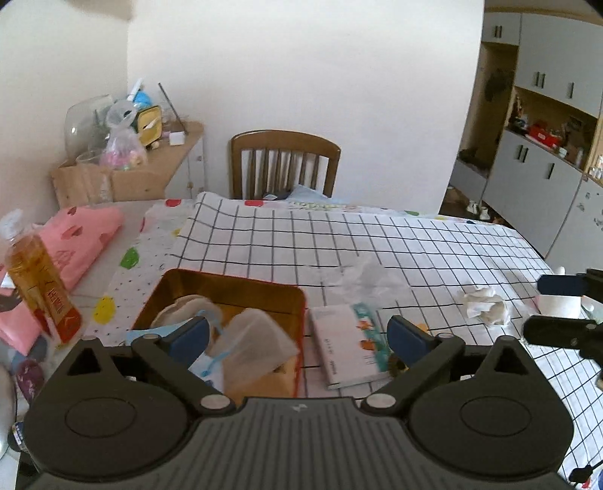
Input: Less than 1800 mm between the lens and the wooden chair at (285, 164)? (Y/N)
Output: Y
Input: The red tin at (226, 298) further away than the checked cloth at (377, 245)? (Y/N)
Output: N
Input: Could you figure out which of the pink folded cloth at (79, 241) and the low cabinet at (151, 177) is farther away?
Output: I'd go with the low cabinet.
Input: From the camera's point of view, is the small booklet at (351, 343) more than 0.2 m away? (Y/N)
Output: Y
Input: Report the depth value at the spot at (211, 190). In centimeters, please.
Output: Approximately 125.0 cm.
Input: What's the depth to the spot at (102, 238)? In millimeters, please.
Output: Approximately 430 mm.
